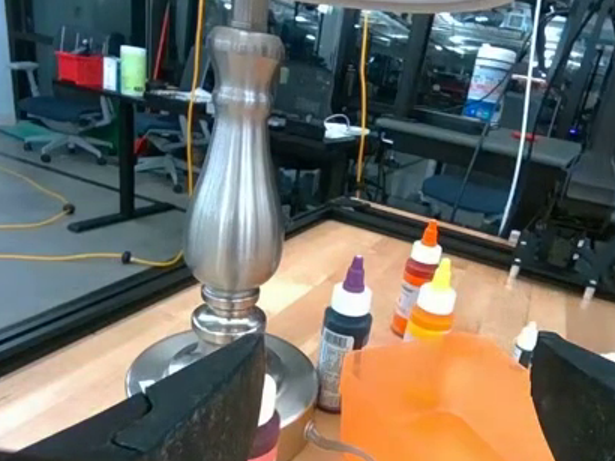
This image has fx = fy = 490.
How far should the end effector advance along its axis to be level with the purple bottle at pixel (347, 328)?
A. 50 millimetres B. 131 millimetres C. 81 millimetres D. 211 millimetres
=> D.
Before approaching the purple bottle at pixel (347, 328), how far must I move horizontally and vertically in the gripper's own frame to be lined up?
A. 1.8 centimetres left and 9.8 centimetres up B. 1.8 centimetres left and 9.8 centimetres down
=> B.
